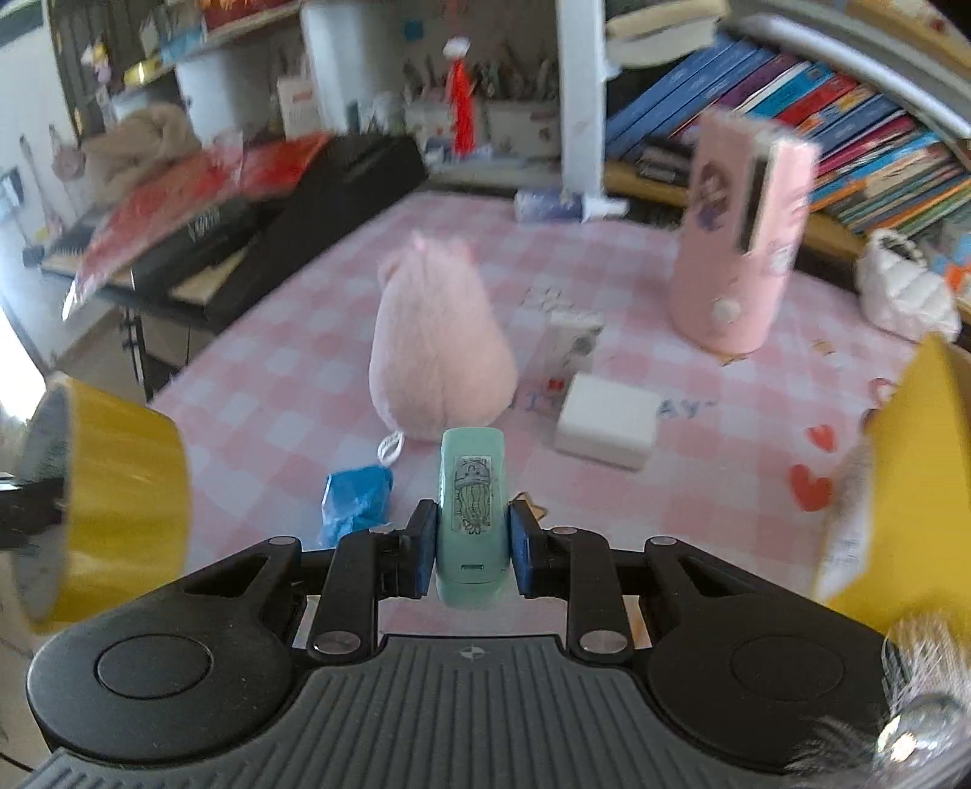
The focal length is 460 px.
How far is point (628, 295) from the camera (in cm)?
34.6
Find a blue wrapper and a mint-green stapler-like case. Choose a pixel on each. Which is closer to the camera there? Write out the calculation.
Blue wrapper: pixel (355, 504), depth ≈ 21.2 cm
Mint-green stapler-like case: pixel (470, 516), depth ≈ 11.8 cm
Comparison: 11.8 < 21.2
Closer: mint-green stapler-like case
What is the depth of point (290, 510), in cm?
23.5
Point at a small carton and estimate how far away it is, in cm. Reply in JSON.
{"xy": [567, 339], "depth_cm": 24.5}
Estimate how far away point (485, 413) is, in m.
0.234
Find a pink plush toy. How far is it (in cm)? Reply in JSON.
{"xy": [434, 358], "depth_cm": 21.6}
